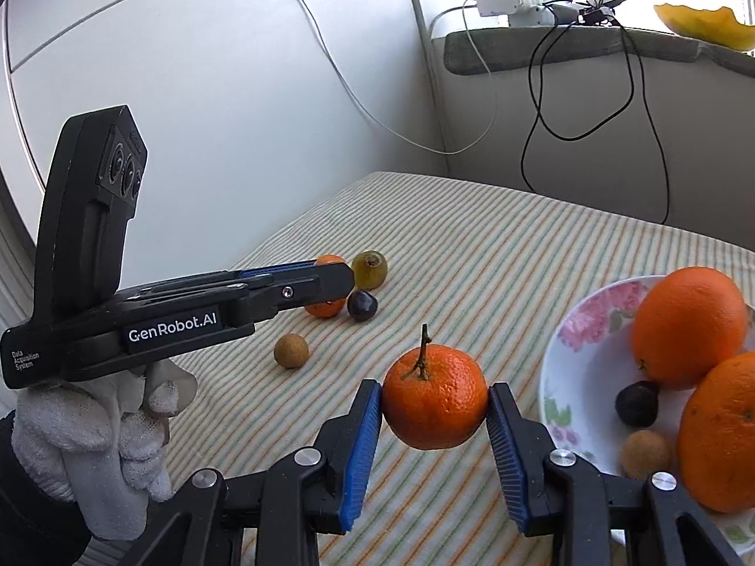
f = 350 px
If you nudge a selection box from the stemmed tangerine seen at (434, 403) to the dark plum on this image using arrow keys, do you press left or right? right
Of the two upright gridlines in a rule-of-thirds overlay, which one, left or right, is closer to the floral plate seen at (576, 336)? right
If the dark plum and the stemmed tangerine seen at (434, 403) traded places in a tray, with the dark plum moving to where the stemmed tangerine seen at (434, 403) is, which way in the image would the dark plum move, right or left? left
